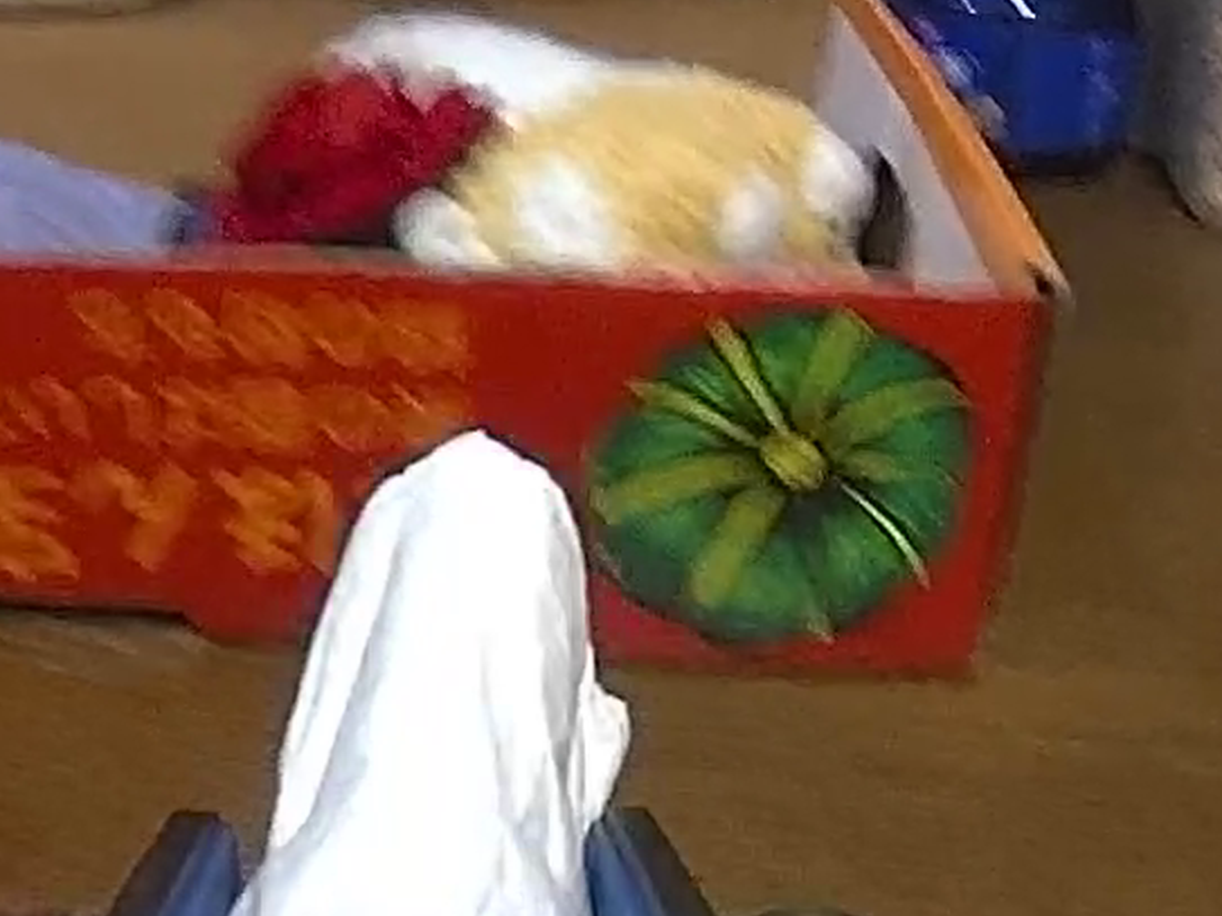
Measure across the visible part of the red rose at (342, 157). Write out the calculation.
Actual size ≈ 4.3 cm
Opposite edges: (235, 157), (464, 157)
Size in the image = 464 − 235 = 229 px
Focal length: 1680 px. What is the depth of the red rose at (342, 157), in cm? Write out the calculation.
Depth = focal length × actual size ÷ size in the image = 1680 × 4.3 ÷ 229 = 31.5 cm
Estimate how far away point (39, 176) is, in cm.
40.5
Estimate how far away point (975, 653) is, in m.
0.272
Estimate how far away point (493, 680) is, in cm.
13.4
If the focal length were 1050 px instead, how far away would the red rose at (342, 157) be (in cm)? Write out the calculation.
Depth = focal length × actual size ÷ size in the image = 1050 × 4.3 ÷ 229 = 19.7 cm
